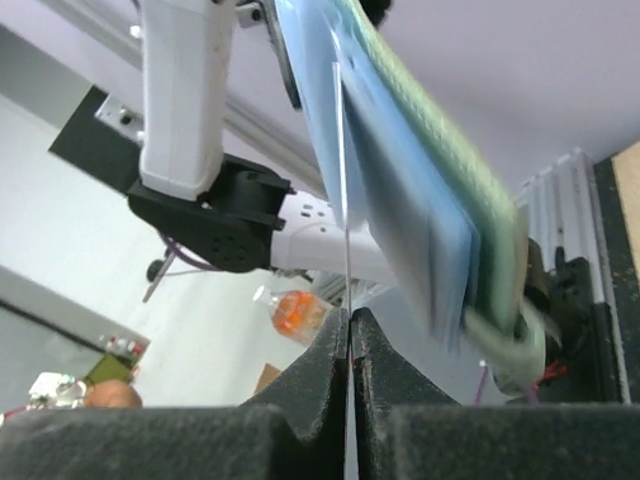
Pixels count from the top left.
Prompt: distance from camera to point column 242, row 371 in m?
Response: 2.82 m

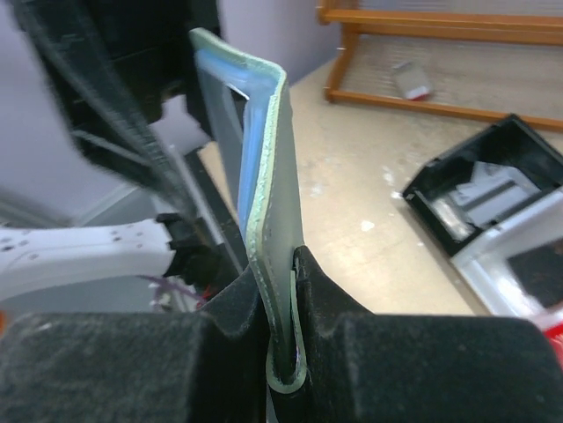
Prompt: distance from camera to point column 41, row 85 in m?
Response: 0.52 m

